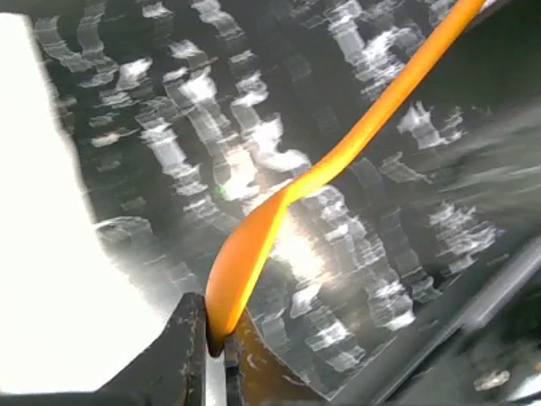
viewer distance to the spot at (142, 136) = 363 millimetres
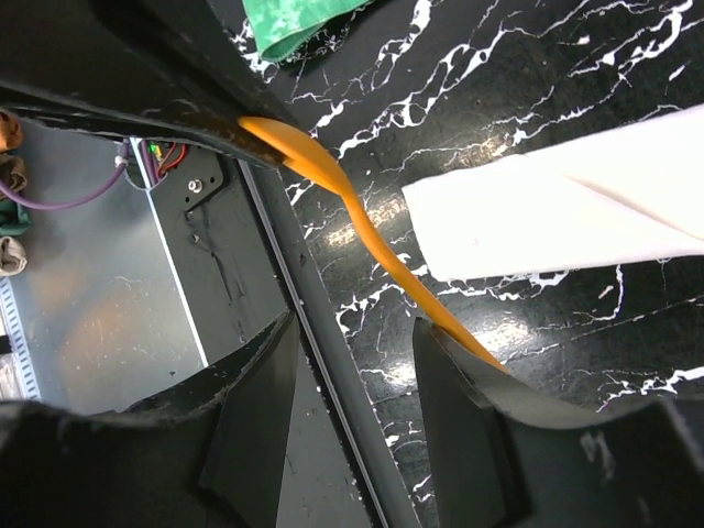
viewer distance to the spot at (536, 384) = 305 millimetres
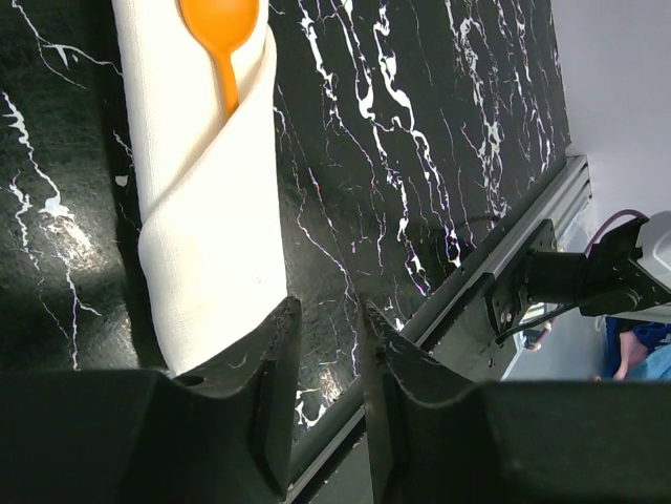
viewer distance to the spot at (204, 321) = 193 millimetres
